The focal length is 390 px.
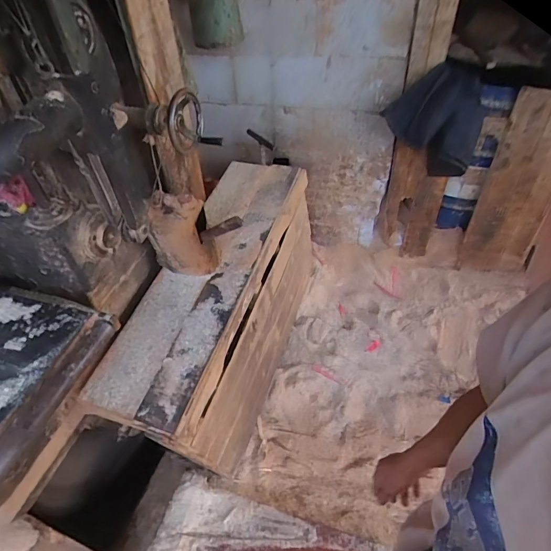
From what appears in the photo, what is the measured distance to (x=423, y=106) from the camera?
5.086 feet

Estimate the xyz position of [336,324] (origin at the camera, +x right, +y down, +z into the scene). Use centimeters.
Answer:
(29.1, 23.4, 184.7)

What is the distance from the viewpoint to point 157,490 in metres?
1.424

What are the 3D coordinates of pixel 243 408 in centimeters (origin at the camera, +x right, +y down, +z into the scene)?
(-11.3, 46.8, 136.3)

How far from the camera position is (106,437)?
4.834ft

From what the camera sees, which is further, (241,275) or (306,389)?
(306,389)

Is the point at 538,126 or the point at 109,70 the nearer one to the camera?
the point at 109,70

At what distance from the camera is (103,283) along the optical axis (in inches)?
43.17

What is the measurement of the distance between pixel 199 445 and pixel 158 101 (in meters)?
0.941

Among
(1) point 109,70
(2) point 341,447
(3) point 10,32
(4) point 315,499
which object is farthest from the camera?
(2) point 341,447

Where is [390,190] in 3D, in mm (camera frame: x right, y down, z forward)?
(528, -388, 1775)

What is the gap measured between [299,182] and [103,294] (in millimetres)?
864

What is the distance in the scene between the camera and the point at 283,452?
1.478 meters

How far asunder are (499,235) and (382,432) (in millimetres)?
1029

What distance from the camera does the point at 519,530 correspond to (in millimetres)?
244

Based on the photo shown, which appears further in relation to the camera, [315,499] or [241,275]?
[315,499]

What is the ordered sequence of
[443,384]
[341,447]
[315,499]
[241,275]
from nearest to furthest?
1. [241,275]
2. [315,499]
3. [341,447]
4. [443,384]

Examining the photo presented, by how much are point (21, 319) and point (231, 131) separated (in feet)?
3.984

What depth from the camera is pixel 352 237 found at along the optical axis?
1989 millimetres

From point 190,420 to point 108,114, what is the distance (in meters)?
0.743

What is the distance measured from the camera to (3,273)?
109.4cm

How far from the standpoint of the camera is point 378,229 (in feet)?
6.294

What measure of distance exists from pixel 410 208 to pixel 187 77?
3.660 feet
